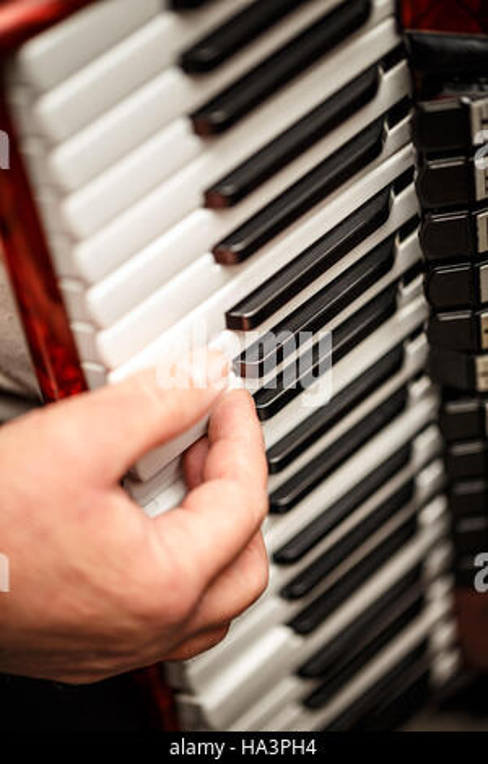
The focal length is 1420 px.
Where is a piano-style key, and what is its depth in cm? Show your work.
Location: (183, 137)
Edge pixels: (49, 169), (397, 43)
Size in pixels = √((397 - 49)² + (169 - 43)²) = 370 px
Physical size ≈ 11.9 cm
Depth = focal length × physical size / size in pixels = 1420 × 11.9 / 370 = 45.7 cm
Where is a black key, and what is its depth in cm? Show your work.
Location: (293, 142)
Edge pixels: (207, 205), (378, 77)
Size in pixels = √((378 - 207)² + (205 - 77)²) = 214 px
Physical size ≈ 7.4 cm
Depth = focal length × physical size / size in pixels = 1420 × 7.4 / 214 = 49.1 cm
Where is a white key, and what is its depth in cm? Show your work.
Location: (189, 200)
Edge pixels: (72, 262), (407, 125)
Size in pixels = √((407 - 72)² + (262 - 125)²) = 362 px
Physical size ≈ 11.9 cm
Depth = focal length × physical size / size in pixels = 1420 × 11.9 / 362 = 46.7 cm
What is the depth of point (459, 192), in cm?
51.2
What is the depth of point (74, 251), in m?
0.452
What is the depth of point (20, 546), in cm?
45.4
